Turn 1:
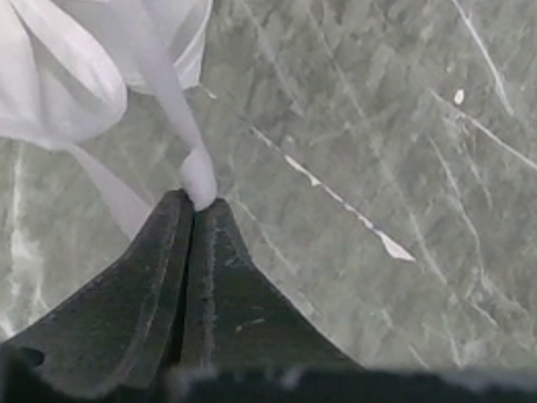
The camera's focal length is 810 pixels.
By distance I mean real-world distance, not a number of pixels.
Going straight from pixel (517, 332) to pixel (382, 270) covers 0.084 metres.
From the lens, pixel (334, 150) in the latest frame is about 0.407 metres away.
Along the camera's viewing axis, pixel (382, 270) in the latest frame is 0.416 metres out.
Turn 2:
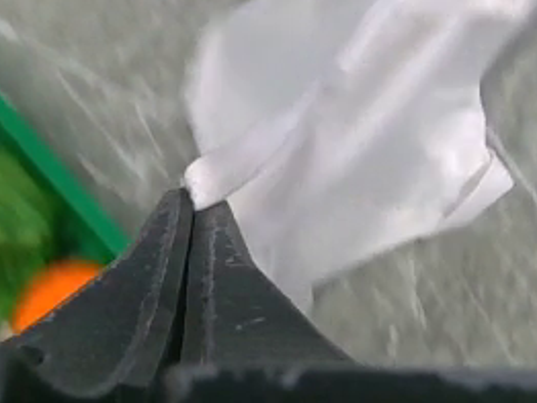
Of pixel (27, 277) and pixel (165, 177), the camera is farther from pixel (165, 177).
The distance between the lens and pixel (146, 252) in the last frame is 0.111 metres.
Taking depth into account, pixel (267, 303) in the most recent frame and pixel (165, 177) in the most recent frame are 0.450 metres apart.
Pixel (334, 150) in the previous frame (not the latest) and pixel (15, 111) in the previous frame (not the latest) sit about 0.193 metres from each other.
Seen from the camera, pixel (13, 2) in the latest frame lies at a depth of 0.572 metres.
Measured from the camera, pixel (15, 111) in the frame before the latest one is 0.251 metres away.
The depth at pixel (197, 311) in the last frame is 0.092 metres.
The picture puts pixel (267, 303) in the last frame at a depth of 0.094 metres.
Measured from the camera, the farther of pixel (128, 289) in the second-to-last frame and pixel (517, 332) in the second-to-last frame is pixel (517, 332) in the second-to-last frame.
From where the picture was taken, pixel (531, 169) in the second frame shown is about 0.552 metres away.
